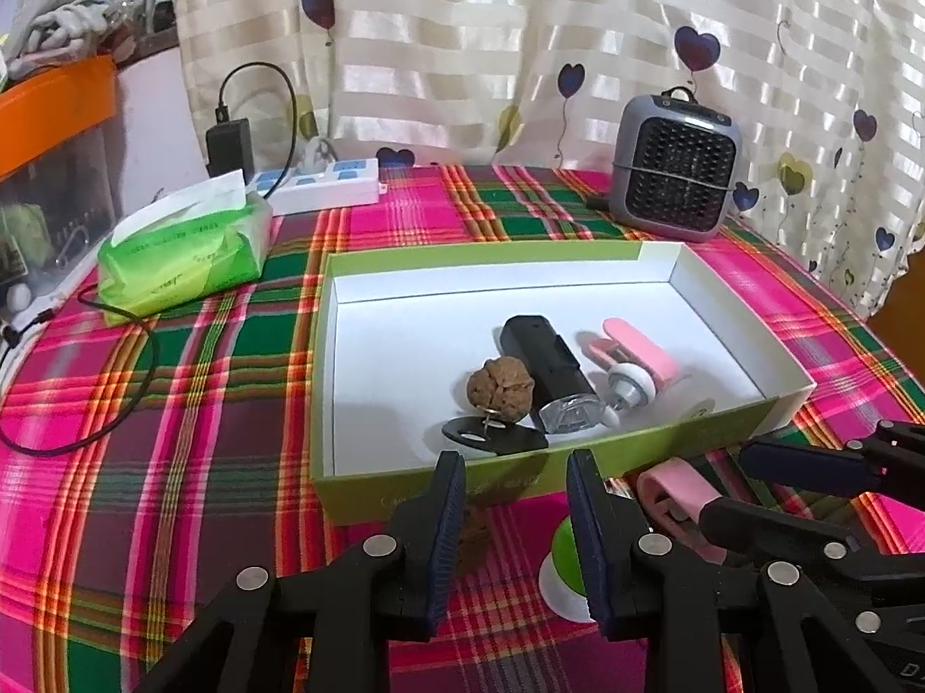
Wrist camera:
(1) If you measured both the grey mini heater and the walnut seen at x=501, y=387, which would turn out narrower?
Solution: The walnut
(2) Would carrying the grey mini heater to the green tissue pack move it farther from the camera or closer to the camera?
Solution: Closer
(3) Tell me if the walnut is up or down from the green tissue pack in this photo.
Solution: Down
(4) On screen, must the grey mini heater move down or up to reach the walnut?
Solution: Down
